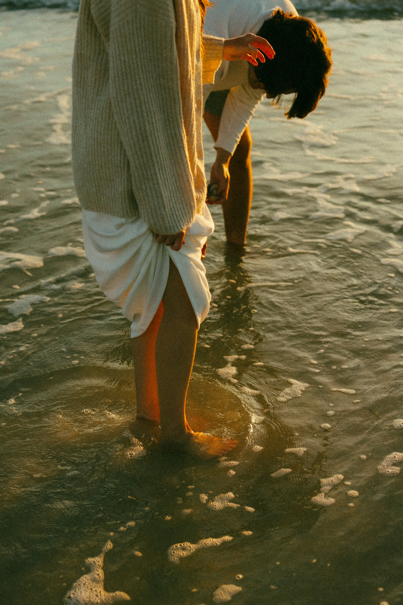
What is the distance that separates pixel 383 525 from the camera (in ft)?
6.07

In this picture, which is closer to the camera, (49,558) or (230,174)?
(49,558)

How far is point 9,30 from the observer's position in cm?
1004

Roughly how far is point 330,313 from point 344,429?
0.88 m

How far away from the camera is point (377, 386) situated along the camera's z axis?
2.49m

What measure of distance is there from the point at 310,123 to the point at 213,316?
3.36 m

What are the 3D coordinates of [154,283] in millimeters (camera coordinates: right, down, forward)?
(-156, -64, 1891)

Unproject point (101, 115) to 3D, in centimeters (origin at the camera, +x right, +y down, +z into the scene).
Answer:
(-30, -56, 170)

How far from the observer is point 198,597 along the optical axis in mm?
1649

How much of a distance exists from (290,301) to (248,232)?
35.0 inches

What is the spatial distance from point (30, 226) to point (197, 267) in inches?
93.2

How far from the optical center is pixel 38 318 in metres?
3.04

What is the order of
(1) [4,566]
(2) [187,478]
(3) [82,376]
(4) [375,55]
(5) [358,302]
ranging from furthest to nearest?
1. (4) [375,55]
2. (5) [358,302]
3. (3) [82,376]
4. (2) [187,478]
5. (1) [4,566]

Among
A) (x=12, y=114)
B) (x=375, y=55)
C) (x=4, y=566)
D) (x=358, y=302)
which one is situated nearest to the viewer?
(x=4, y=566)

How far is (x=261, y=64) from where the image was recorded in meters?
2.65

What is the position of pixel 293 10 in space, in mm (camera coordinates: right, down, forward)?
(464, -1472, 2859)

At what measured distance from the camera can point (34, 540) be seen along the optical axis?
1.83m

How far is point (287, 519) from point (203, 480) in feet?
1.10

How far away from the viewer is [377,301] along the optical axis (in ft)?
10.2

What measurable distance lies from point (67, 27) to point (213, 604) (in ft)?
34.3

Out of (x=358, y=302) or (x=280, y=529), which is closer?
(x=280, y=529)

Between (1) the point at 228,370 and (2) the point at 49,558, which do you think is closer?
(2) the point at 49,558

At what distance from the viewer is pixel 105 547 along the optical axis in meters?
1.81
